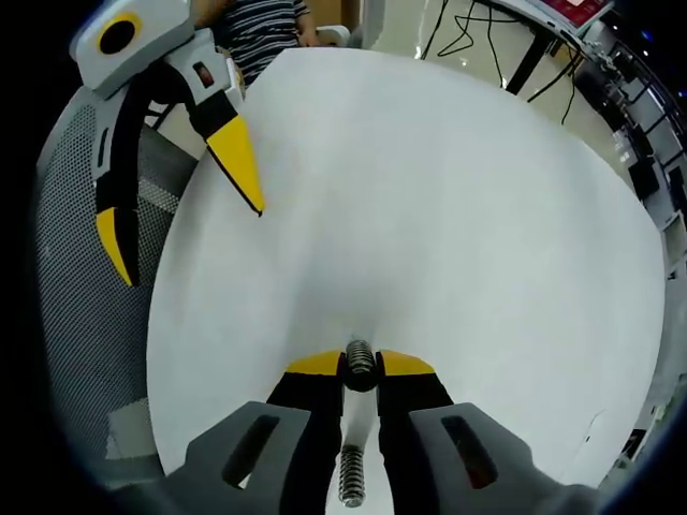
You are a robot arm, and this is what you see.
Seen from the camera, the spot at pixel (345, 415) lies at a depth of 5.1 inches.
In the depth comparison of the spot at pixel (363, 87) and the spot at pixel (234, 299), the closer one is the spot at pixel (234, 299).
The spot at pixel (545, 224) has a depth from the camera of 6.4 inches.
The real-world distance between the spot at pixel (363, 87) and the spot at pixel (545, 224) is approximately 9.2 inches.
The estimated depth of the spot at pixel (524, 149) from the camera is 7.1 inches.
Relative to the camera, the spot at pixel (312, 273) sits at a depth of 6.0 inches.
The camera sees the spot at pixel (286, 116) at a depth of 7.4 inches.
